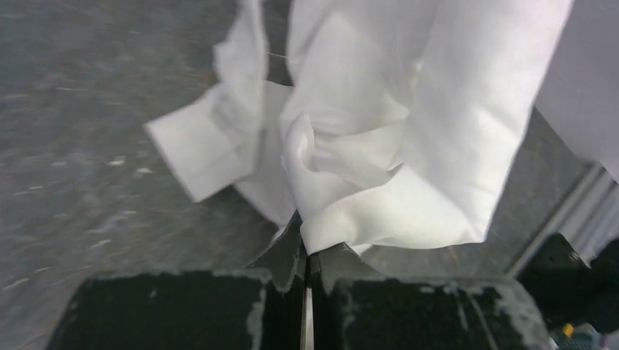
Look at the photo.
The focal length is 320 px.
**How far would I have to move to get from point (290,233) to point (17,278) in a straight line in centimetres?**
27.5

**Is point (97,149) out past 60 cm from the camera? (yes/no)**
No

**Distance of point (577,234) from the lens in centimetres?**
47.6

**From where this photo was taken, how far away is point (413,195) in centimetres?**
12.3

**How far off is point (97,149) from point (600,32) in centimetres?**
69.1

